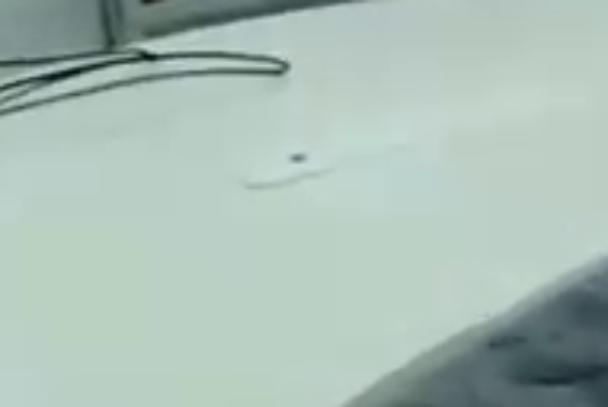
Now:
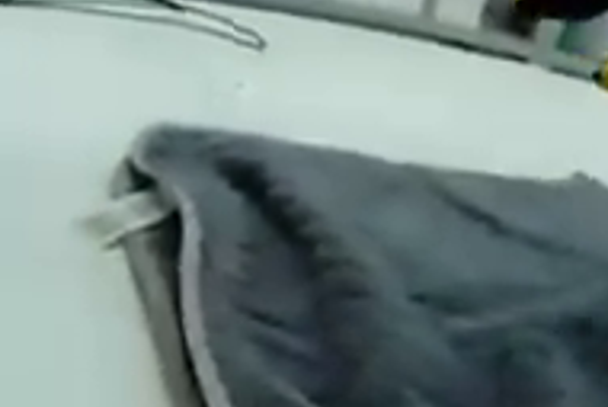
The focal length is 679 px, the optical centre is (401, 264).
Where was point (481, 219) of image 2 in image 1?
out of view
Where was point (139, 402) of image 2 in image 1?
out of view
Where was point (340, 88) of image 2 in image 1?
[426, 95]
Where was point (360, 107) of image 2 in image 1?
[479, 120]
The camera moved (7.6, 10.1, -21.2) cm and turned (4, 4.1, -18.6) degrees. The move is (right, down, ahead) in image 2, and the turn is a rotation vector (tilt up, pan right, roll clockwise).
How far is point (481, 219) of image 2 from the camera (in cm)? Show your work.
Same point in image 1: out of view, so can't triangulate
Depth ≈ 37.5 cm
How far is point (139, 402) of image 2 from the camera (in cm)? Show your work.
Same point in image 1: out of view, so can't triangulate
Depth ≈ 18.9 cm
